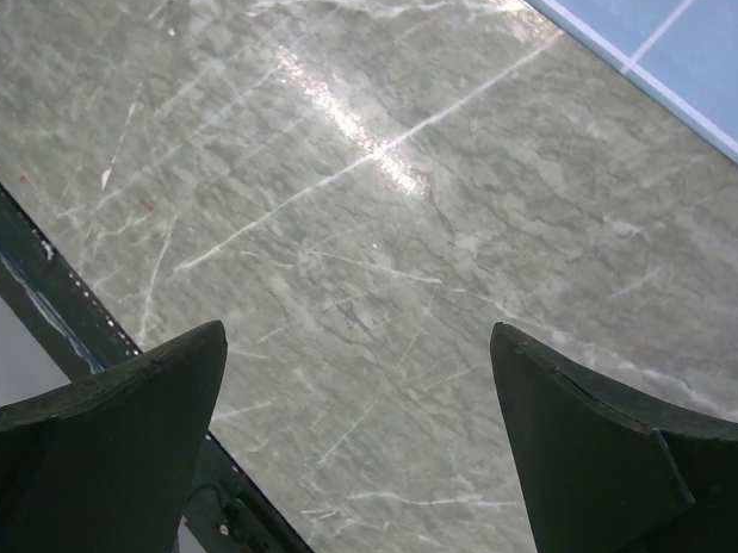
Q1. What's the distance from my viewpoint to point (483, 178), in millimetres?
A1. 248 mm.

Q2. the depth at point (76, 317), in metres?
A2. 0.47 m.

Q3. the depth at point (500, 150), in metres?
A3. 0.24 m.

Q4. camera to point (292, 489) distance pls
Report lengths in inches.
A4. 15 in.

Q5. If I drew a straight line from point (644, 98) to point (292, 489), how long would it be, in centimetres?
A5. 37 cm.

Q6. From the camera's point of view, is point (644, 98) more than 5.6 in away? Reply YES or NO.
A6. YES.

